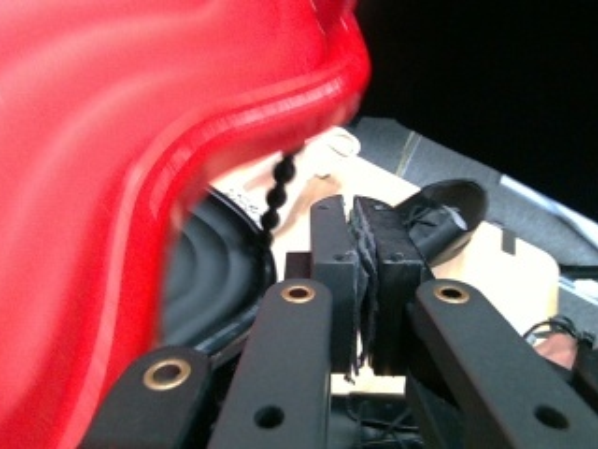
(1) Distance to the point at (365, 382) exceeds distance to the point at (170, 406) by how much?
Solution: Close to 35.8 cm.
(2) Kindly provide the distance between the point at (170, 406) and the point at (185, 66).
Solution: ~13.0 cm
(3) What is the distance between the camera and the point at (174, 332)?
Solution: It's roughly 31.4 cm from the lens.
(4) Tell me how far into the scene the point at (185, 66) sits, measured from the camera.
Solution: The camera is 15.1 cm from the point at (185, 66).
